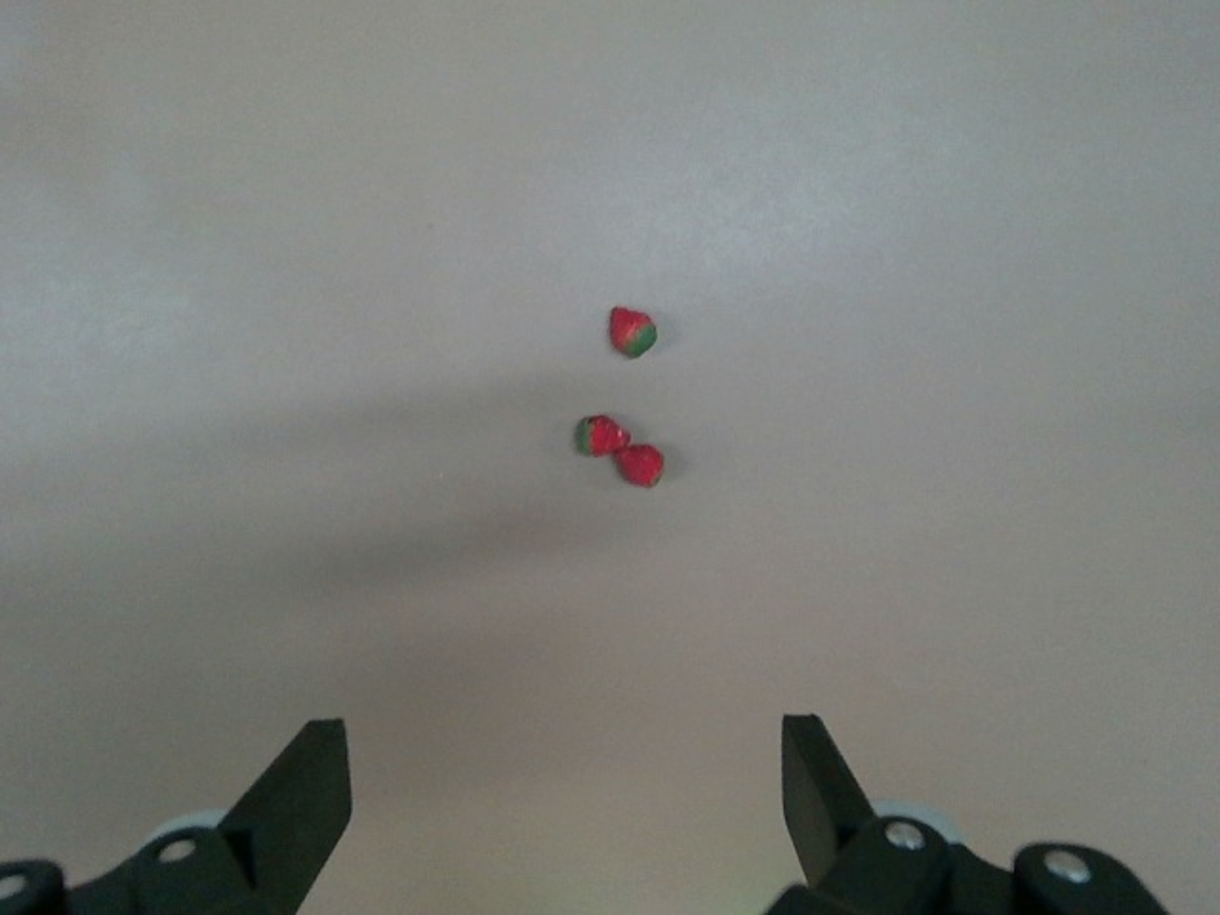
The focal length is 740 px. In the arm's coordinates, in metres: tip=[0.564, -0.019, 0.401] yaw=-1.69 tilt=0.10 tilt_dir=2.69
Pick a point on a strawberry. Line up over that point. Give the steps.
Strawberry: at (633, 332)
Spot straight below the gripper: (611, 432)
Gap right in the picture ≈ 0.016 m
Gap up in the picture ≈ 0.072 m
Picture right, in the arm's axes = (cos(yaw), sin(yaw)) = (cos(-1.69), sin(-1.69)) = (-0.119, -0.993)
Picture up, in the arm's axes = (-sin(yaw), cos(yaw)) = (0.993, -0.119)
Move = gap right × picture right + gap up × picture up = 0.016 × (-0.119, -0.993) + 0.072 × (0.993, -0.119) = (0.070, -0.024) m
Target = tip + move = (0.564, -0.019) + (0.070, -0.024) = (0.634, -0.043) m
Length of the move = √(0.070² + (-0.024)²) = 0.074 m
Lined up before moving (within 0.02 m)? 0.074 ≥ 0.02, so no
